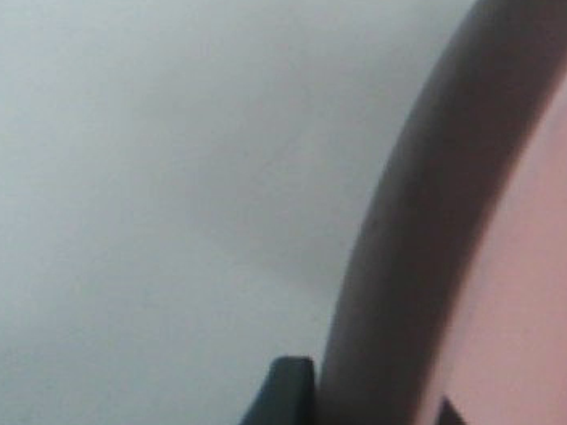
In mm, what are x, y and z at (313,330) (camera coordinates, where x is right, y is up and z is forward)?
(11, -42, 286)

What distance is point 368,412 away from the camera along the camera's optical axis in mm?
85

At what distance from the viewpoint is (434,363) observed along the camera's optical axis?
0.076 metres

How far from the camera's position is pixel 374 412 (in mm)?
84

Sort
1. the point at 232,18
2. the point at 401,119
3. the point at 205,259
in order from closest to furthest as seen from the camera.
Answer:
the point at 232,18 → the point at 205,259 → the point at 401,119

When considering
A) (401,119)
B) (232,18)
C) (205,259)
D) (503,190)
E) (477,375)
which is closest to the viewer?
(503,190)

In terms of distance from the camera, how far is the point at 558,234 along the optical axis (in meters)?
0.127

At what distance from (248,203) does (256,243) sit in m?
0.015

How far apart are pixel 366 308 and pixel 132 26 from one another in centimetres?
15.2

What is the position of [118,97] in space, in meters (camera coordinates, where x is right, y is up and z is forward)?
(-0.044, 0.031, 0.218)

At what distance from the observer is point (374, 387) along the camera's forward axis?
0.274 feet

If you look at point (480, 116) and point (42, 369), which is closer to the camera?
point (480, 116)

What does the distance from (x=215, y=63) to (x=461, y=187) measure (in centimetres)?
16.5

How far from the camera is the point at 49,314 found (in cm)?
22.7

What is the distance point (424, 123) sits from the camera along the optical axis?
0.082 metres

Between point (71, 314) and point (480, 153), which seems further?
point (71, 314)

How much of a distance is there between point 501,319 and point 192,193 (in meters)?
0.133

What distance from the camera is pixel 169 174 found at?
234mm

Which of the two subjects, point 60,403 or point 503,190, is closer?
point 503,190

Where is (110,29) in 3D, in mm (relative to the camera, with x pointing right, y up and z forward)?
(-44, 47, 210)

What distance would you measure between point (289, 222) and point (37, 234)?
3.15 inches

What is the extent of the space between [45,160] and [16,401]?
2.73 inches

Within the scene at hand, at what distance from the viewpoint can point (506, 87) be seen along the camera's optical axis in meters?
0.074
